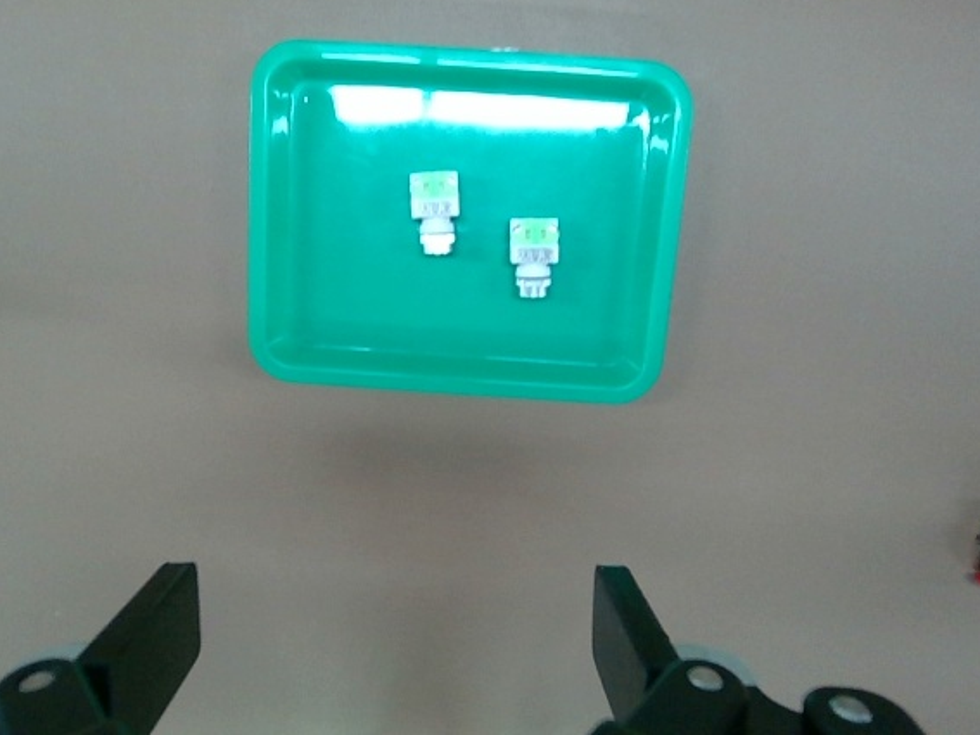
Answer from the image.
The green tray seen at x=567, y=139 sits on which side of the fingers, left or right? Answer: Right
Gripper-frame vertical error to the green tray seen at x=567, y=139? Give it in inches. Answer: Up 7.0 inches
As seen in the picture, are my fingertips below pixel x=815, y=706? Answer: No
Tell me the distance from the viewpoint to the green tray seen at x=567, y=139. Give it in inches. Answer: Around 20.8 inches
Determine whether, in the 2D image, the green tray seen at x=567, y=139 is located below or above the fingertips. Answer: Above
